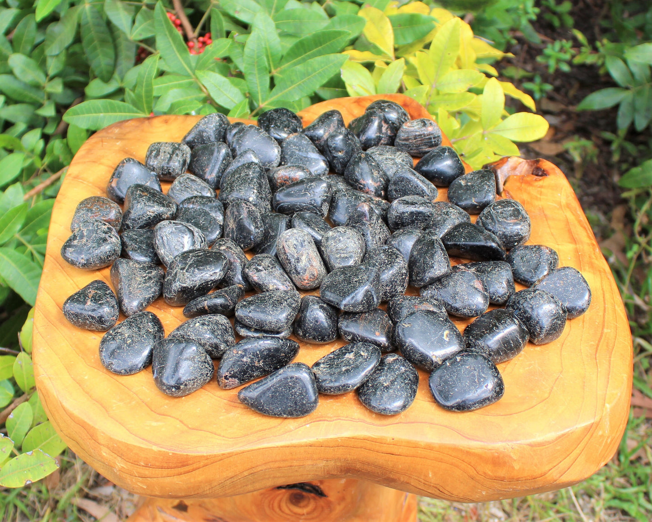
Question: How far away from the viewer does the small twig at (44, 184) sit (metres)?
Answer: Approx. 0.526 metres.

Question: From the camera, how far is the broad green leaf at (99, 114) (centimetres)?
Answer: Approx. 49.8 centimetres.

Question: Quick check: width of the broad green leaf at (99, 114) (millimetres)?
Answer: Approx. 18 millimetres.

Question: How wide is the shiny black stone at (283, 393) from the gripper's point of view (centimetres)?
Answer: Approx. 2.2 centimetres.

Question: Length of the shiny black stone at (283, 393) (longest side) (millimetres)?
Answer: Approx. 36 millimetres.

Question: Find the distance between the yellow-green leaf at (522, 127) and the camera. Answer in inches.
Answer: Approx. 19.6 inches.

